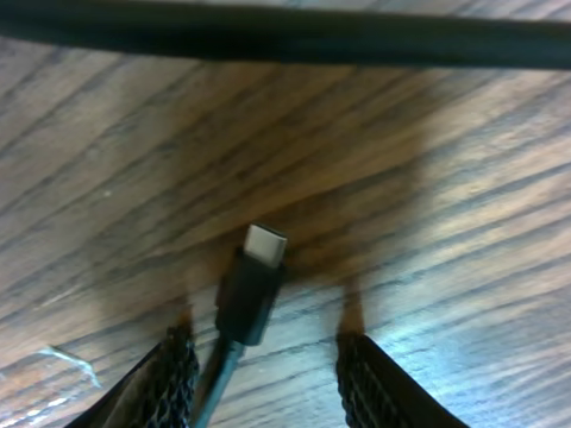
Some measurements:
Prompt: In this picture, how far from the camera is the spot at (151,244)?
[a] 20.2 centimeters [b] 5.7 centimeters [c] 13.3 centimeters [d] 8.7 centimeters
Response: d

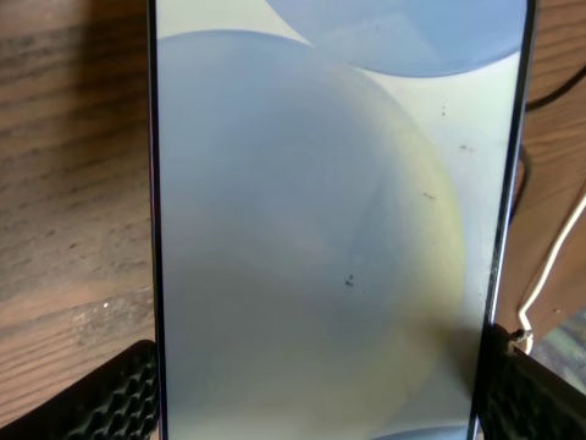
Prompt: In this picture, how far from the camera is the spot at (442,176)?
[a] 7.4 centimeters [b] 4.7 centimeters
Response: a

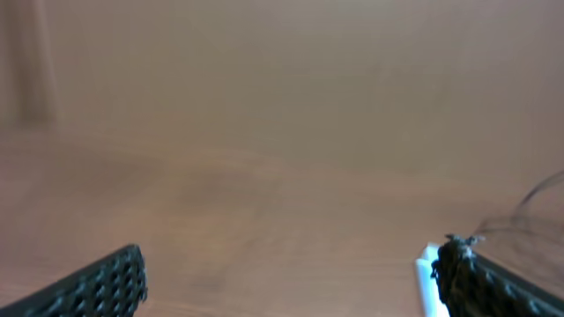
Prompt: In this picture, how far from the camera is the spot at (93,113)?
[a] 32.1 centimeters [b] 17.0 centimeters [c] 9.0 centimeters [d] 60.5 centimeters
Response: d

